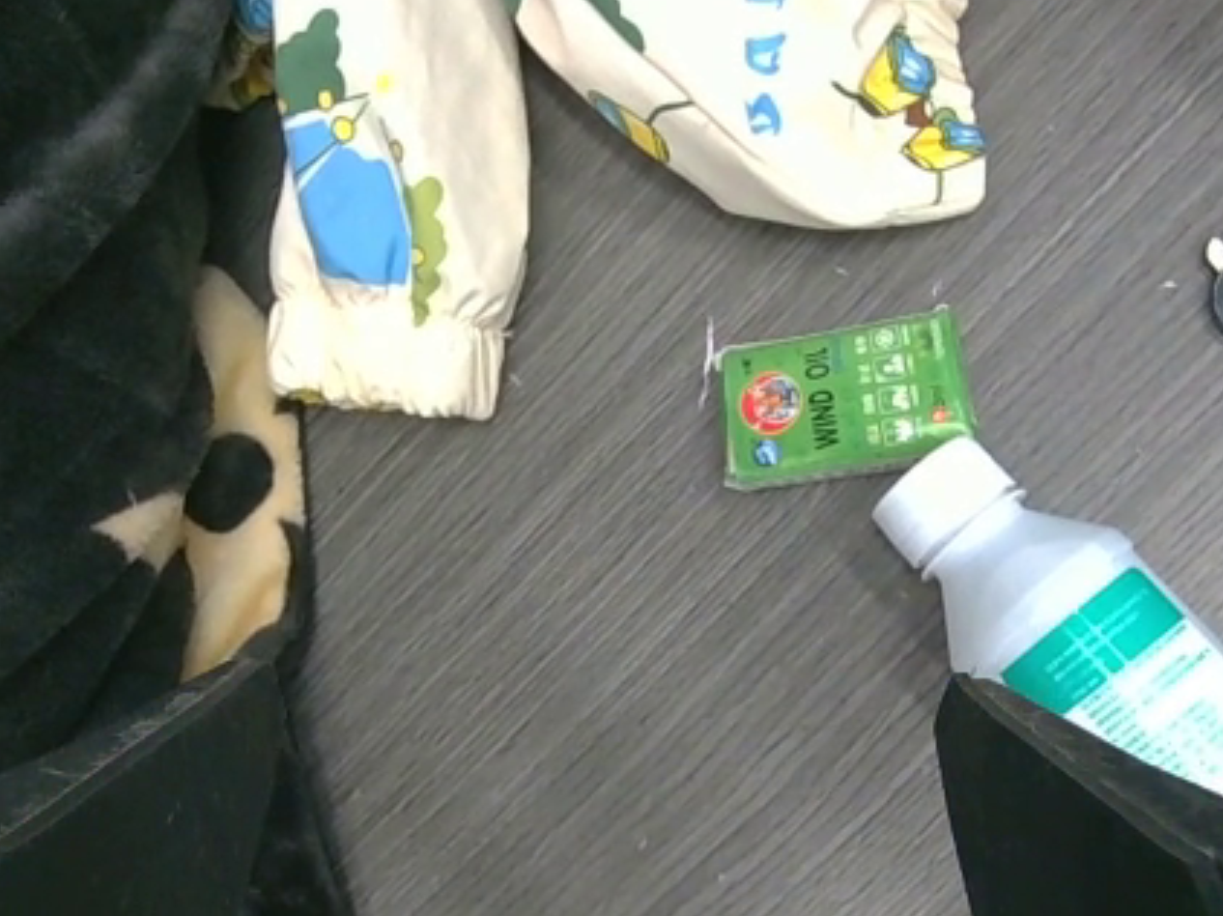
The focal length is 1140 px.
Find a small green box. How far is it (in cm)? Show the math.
Pixel: (862, 398)
Edges: (726, 424), (966, 379)
Apparent span = sqrt((966 - 726)^2 + (424 - 379)^2) = 244 px
Physical span: about 5.7 cm
Distance from the camera = focal length * physical span / apparent span = 1140 * 5.7 / 244 = 26.6 cm
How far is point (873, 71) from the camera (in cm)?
26.6
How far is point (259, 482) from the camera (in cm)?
33.0
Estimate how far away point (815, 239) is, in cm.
29.8
